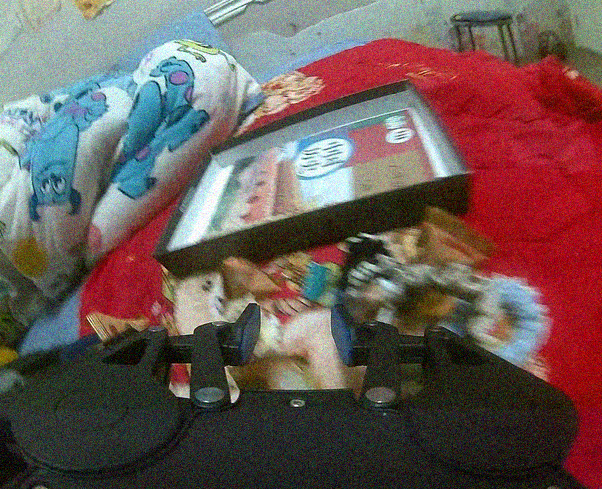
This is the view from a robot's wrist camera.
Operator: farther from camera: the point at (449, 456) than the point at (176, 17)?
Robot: no
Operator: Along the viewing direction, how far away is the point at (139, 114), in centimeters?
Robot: 40.6cm
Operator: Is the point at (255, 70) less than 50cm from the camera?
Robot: no
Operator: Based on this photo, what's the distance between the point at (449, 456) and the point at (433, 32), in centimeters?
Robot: 164.2cm
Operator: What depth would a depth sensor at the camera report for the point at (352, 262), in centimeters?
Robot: 20.8cm
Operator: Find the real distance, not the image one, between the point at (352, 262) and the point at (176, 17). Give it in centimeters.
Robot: 123.9cm
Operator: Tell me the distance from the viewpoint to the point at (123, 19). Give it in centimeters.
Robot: 74.6cm
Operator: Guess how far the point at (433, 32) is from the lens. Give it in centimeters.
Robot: 106.3cm
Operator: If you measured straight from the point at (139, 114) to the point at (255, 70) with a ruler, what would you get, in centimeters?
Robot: 83.2cm
